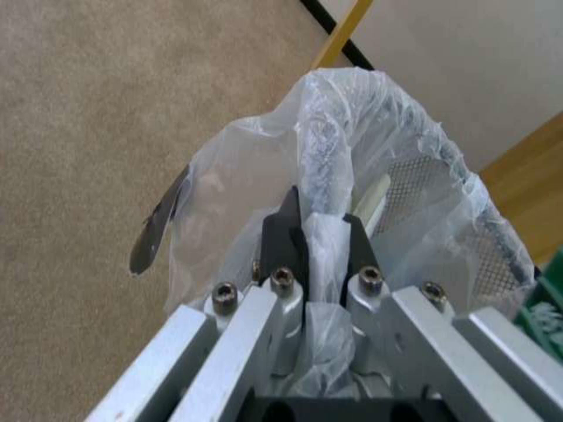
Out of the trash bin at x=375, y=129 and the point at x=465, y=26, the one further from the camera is the point at x=465, y=26.
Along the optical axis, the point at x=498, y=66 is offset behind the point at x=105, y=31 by 19.1 inches.
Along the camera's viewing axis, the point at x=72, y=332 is 13.5 inches out.
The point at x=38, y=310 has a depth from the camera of 13.2 inches.
